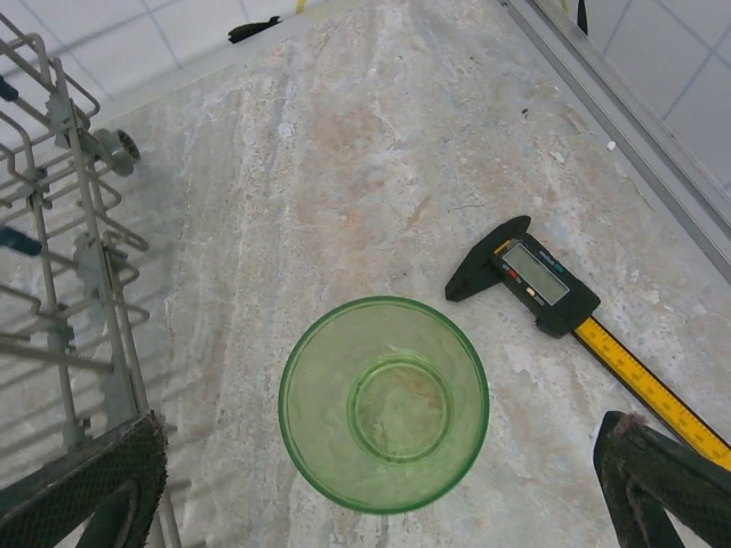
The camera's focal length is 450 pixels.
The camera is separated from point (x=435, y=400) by 25.7 centimeters.
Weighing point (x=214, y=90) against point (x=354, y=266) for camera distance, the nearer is point (x=354, y=266).
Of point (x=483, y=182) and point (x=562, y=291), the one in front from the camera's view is point (x=562, y=291).
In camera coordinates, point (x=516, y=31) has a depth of 34.0 centimeters.
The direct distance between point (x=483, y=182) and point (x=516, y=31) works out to 13.5 centimeters.
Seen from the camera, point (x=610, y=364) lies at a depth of 24.4 centimeters.
